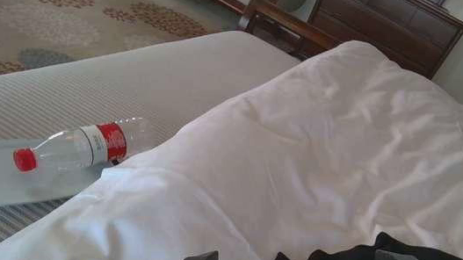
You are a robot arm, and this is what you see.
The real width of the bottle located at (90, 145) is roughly 0.06 m.
